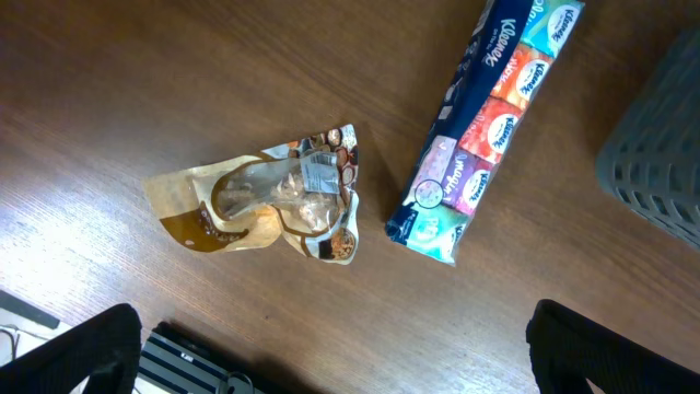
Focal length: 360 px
[request] How far are the spot at pixel (608, 115) and the brown snack pouch near (264, 203) from each other?
[reply] 375 mm.
[request] For my depth test, please say which of the spot at pixel (549, 226) and the tissue multipack near (481, 122) is the farther object.
[reply] The spot at pixel (549, 226).
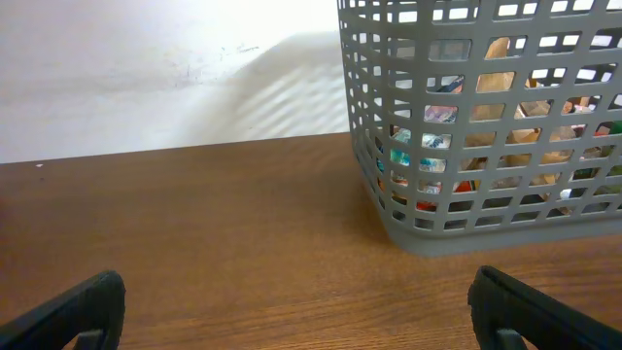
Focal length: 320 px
[request] How far are the spot at pixel (540, 223) and the white wall near (175, 79) from each other?
[reply] 559 mm.
[request] For my depth test, please say which of the container near (408, 233) and the white wall near (175, 79) is the farther object.
[reply] The white wall.
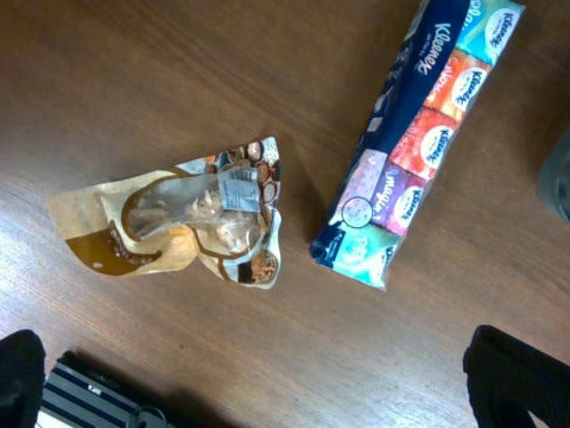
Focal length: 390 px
[request] How far are the crumpled brown snack bag near (183, 224) and the Kleenex tissue pack near (413, 136) from each other?
[reply] 214 mm.
